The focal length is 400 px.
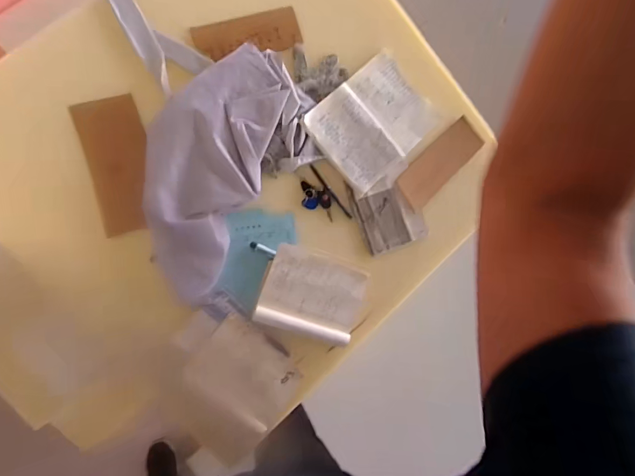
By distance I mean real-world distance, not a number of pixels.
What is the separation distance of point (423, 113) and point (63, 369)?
0.907m

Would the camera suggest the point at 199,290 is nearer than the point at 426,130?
Yes

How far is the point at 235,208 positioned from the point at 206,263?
115mm

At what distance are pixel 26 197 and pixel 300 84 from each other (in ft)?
1.801

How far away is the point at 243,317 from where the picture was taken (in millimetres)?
771

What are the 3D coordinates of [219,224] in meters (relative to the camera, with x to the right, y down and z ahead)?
(-0.180, -0.024, 0.751)

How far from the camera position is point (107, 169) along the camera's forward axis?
0.748 meters

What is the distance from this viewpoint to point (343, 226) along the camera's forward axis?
32.72 inches

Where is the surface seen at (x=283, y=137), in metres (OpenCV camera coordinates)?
(-0.066, -0.195, 0.786)

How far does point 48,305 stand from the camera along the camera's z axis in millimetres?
806

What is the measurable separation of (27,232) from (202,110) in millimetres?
395

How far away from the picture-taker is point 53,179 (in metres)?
0.760

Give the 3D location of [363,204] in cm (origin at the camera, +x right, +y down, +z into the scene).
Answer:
(9.6, -6.9, 83.8)

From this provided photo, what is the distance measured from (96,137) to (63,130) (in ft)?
0.254

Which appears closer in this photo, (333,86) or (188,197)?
(188,197)

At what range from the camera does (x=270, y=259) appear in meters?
0.787

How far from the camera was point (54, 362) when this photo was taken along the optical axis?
83.3cm

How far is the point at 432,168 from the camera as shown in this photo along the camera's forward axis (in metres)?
0.862

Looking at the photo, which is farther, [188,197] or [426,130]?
[426,130]

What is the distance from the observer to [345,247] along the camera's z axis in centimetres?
82.7

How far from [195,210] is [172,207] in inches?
1.54
